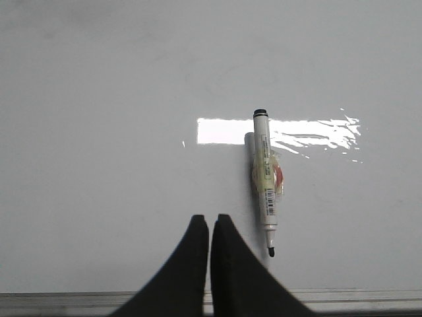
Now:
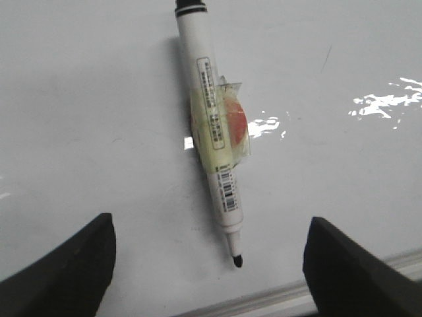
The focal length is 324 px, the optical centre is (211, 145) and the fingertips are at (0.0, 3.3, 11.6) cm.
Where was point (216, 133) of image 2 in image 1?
[267, 170]
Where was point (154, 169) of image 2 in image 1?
[227, 193]
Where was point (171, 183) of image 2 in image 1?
[235, 204]
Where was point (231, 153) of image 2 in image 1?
[274, 183]
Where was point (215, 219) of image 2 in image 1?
[260, 222]
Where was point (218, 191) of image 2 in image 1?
[264, 202]
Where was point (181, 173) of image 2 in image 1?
[242, 199]
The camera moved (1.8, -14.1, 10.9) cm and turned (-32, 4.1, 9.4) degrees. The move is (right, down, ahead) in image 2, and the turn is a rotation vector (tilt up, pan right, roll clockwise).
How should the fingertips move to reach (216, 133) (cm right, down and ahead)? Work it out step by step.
In image 1: (267, 170)
Lens distortion: small
Corrected for the turn = (267, 170) rotated by (32, -4.1, -9.4) degrees = (236, -32)
Parallax in y = -32 - 133 = -165 px
Pixels from centre = -32 - 145 = -177 px
Depth = (focal length * move down - pixels from centre * move ahead) / parallax = (324 * (-14.1) - (-177) * 10.9) / (-165) = (-4568.4 - (-1929.3)) / (-165) = -2639.1 / (-165) = 16.0 cm
Right of the camera = (x - centre x) * depth / focal length = (216 - 211) * 16.0 / 324 = 0.2 cm
Down from the camera = (y - centre y) * depth / focal length = (133 - 145) * 16.0 / 324 = -0.6 cm
From the fingertips = (right, down, depth) - fingertips = (0.2, -0.6, 16.0) - (0.0, 3.3, 11.6) = (0.2, -3.9, 4.4) cm
Is that point where the fingertips would close? no
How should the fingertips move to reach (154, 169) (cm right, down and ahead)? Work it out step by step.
In image 1: (227, 193)
Lens distortion: small
Corrected for the turn = (227, 193) rotated by (32, -4.1, -9.4) degrees = (196, 3)
Parallax in y = 3 - 169 = -166 px
Pixels from centre = 3 - 145 = -142 px
Depth = (focal length * move down - pixels from centre * move ahead) / parallax = (324 * (-14.1) - (-142) * 10.9) / (-166) = (-4568.4 - (-1547.8)) / (-166) = -3020.6 / (-166) = 18.2 cm
Right of the camera = (x - centre x) * depth / focal length = (154 - 211) * 18.2 / 324 = -3.2 cm
Down from the camera = (y - centre y) * depth / focal length = (169 - 145) * 18.2 / 324 = 1.3 cm
From the fingertips = (right, down, depth) - fingertips = (-3.2, 1.3, 18.2) - (0.0, 3.3, 11.6) = (-3.2, -2.0, 6.6) cm
Is that point where the fingertips would close? no
